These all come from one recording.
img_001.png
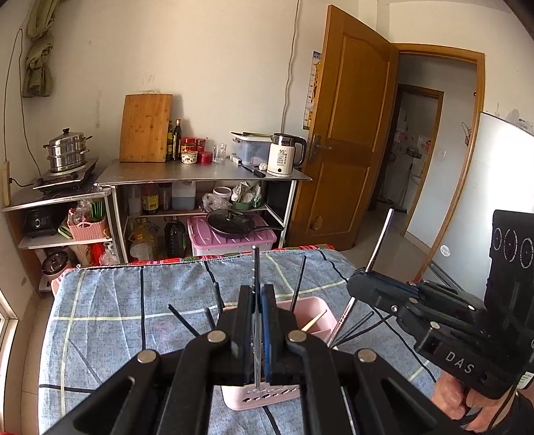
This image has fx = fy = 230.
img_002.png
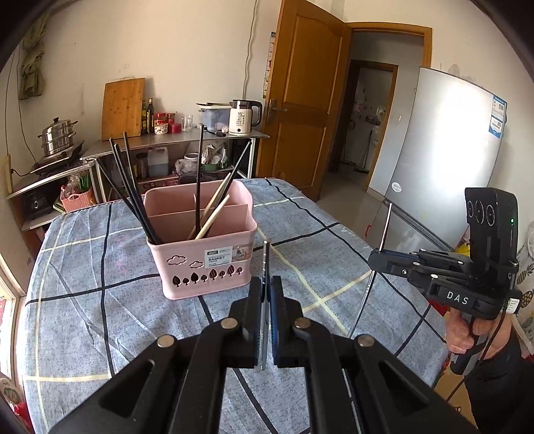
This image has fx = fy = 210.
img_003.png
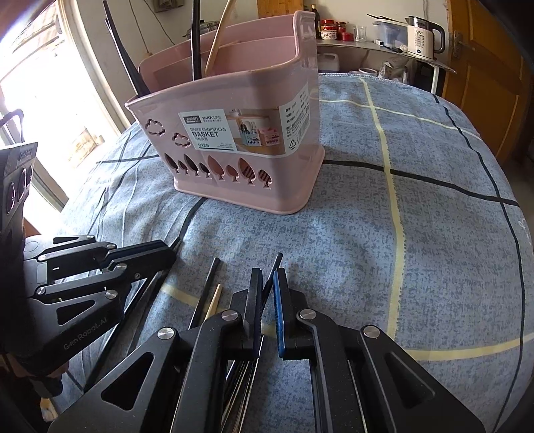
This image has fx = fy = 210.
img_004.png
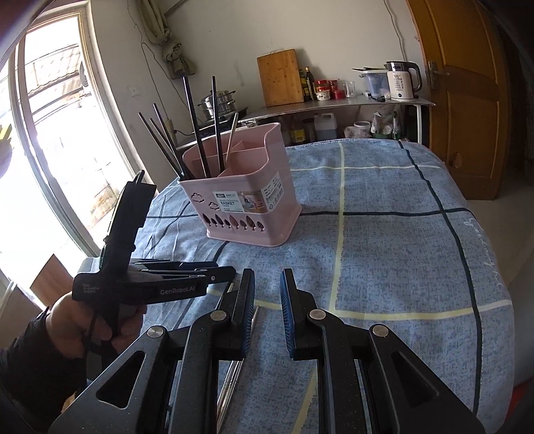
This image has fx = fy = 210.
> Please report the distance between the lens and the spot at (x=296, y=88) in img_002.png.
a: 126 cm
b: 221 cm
a
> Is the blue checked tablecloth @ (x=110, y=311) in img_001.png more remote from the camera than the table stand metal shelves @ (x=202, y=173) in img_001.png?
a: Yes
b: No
b
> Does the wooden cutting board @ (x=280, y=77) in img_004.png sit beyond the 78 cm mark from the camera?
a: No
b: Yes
b
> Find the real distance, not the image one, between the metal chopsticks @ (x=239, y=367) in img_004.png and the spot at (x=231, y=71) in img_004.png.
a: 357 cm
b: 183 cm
b
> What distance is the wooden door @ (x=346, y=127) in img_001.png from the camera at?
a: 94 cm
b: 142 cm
b
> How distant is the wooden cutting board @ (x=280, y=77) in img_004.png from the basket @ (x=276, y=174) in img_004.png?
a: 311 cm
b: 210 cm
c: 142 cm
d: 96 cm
c
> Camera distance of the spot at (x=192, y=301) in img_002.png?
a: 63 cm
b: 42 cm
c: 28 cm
c
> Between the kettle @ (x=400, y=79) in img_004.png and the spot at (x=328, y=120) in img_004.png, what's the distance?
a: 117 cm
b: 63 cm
b
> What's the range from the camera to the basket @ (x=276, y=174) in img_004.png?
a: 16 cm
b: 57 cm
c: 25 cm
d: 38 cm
c
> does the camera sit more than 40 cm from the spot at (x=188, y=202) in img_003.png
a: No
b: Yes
a
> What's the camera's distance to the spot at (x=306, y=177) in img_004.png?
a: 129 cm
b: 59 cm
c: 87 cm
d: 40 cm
d
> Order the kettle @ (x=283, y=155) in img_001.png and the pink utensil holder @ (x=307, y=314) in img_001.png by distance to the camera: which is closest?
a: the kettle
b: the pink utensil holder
b
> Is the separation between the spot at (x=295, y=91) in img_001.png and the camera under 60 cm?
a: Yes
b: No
b
